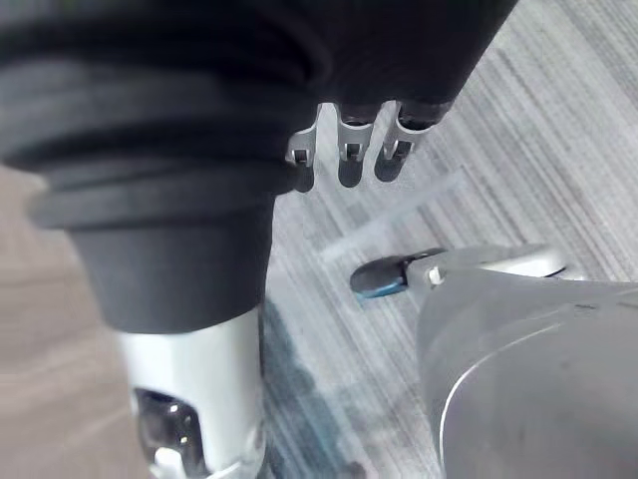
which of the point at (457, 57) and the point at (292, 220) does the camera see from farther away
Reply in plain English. It's the point at (292, 220).
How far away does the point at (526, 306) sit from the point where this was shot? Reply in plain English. Roughly 13.0 cm.
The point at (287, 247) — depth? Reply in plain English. That's 60.3 cm.
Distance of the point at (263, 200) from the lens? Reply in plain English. Around 5.6 cm.
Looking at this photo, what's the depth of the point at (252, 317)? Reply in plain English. It's about 6.5 cm away.
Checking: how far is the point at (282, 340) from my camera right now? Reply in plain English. Looks like 60.2 cm.
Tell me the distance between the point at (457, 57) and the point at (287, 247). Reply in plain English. Best guess: 53.6 cm.
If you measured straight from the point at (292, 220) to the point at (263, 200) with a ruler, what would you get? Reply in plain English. Roughly 54.9 cm.
